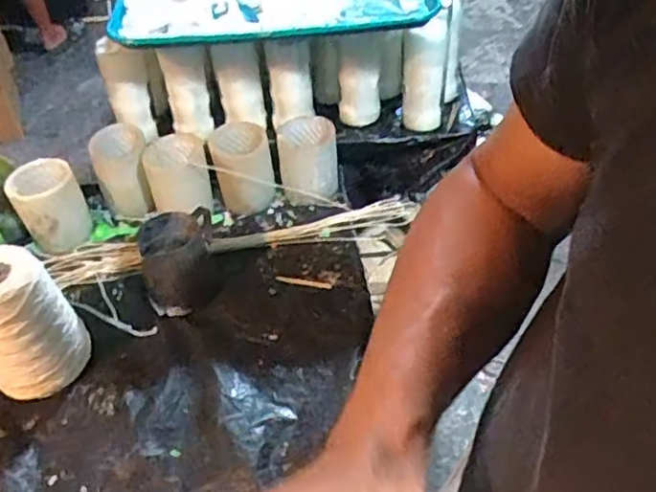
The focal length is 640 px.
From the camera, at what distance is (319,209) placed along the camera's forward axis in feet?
3.302

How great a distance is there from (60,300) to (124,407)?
152mm

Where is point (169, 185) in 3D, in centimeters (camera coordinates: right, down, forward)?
(-23.0, -8.8, 92.9)

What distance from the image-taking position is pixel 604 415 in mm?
259

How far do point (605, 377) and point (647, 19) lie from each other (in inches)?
5.52

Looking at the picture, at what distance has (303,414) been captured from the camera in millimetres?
770

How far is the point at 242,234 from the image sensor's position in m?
0.971

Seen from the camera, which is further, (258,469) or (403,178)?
(403,178)

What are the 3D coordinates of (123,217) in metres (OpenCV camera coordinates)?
(-0.324, -0.045, 1.009)

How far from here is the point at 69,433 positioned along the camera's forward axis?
0.775 metres

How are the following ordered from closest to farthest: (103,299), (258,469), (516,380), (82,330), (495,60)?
(516,380) < (258,469) < (82,330) < (103,299) < (495,60)

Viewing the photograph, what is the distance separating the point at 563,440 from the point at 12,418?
728 millimetres

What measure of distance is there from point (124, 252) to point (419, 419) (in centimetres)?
72.7

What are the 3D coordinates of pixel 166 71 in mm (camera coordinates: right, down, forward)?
(-232, -251, 917)

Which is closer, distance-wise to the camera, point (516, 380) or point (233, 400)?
point (516, 380)

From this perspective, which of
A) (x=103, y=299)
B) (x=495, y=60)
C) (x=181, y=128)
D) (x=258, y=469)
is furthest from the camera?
(x=495, y=60)

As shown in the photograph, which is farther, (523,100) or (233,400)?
(233,400)

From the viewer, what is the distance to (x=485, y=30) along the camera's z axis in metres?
2.683

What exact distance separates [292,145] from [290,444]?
16.95 inches

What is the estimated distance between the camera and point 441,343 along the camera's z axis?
357 millimetres

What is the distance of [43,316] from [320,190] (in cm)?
44.1

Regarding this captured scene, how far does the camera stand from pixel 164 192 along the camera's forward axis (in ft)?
3.071

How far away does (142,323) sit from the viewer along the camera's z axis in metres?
0.877
